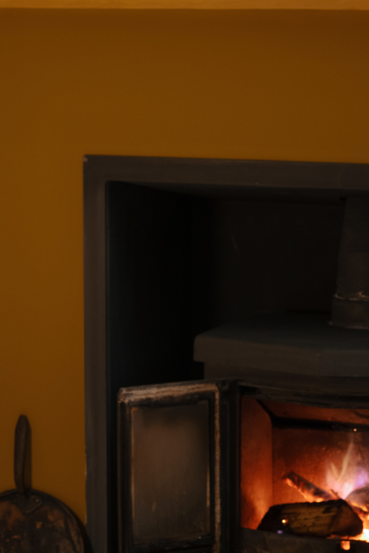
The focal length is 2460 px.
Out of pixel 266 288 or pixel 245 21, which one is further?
pixel 266 288

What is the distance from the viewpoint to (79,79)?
231 inches

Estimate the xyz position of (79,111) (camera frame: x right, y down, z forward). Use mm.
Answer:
(-251, -394, 5886)

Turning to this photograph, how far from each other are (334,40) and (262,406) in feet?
3.55

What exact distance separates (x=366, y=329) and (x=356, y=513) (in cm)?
46

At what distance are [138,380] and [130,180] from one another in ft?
2.09

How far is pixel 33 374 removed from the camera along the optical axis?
6.10 m

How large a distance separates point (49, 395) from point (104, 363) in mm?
232

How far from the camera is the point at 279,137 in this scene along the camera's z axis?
5563mm

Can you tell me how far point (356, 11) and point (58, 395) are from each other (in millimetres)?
1320

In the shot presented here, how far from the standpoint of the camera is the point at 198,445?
5.97m

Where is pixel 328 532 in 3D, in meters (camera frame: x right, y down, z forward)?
(0.35, 0.62, 5.95)

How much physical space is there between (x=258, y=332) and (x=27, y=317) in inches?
23.0

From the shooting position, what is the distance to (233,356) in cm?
582

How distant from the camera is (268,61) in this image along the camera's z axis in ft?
18.1

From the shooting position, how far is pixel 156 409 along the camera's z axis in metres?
5.86

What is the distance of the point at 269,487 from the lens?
6.22 metres

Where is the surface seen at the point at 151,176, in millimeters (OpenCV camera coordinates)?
(-76, -234, 5771)

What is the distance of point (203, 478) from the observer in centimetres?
600

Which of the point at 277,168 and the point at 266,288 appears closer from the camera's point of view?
the point at 277,168
